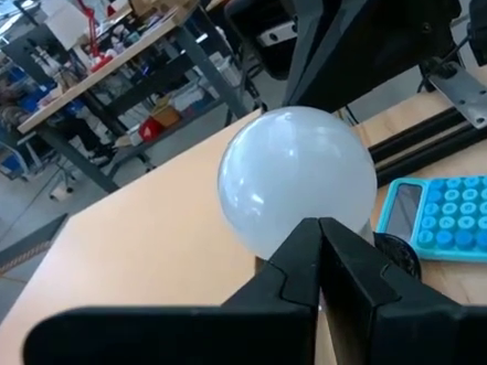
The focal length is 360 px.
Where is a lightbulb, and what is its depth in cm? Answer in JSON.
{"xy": [296, 168], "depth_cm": 12.3}
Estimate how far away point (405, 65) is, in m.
0.16
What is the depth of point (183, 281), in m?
0.59
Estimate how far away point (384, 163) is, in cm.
51.8
